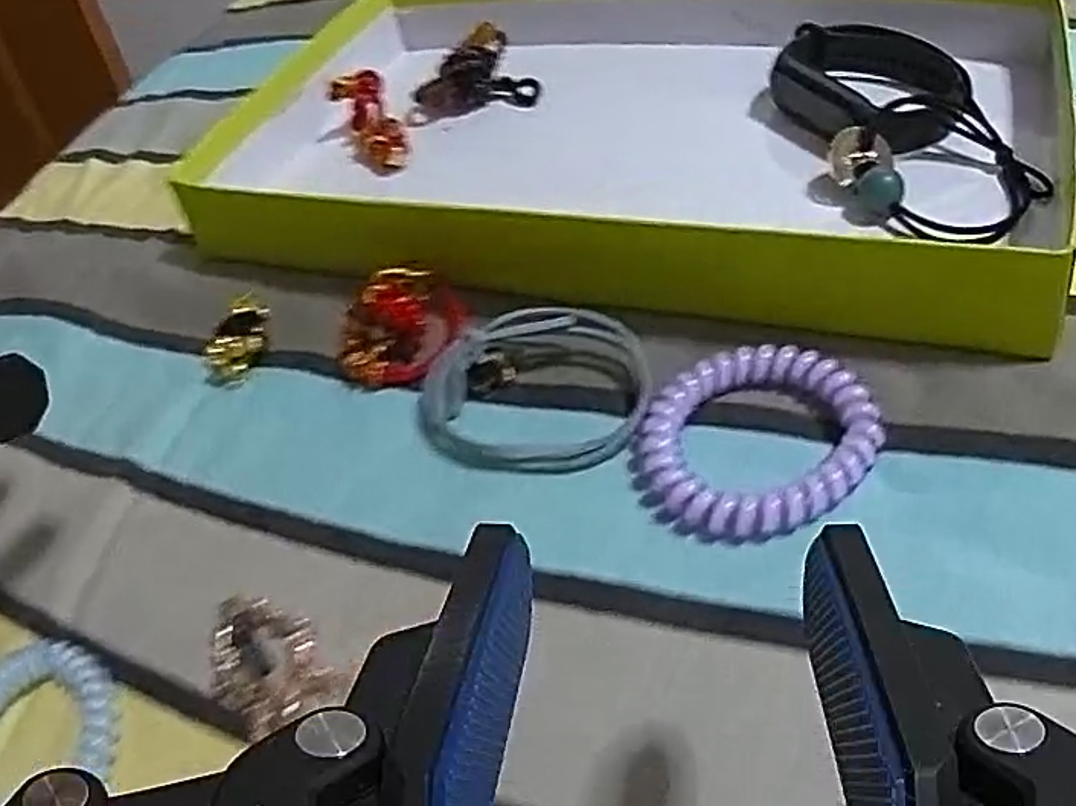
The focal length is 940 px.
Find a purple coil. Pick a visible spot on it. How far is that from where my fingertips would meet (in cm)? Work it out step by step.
Where the fingertips would meet: pixel (667, 577), depth ≈ 12.9 cm
Purple coil: pixel (686, 503), depth ≈ 19.4 cm
Forward = object depth − fingertip depth = 19.4 − 12.9 = 6.5 cm
Right of the fingertips ≈ 0.4 cm
Down from the fingertips ≈ 0.2 cm
Total distance = √(forward² + right² + down²) = √(6.5² + 0.4² + 0.2²) = 6.5 cm
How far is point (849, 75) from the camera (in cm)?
31.4
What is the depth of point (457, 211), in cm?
23.7
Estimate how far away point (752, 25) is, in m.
0.34
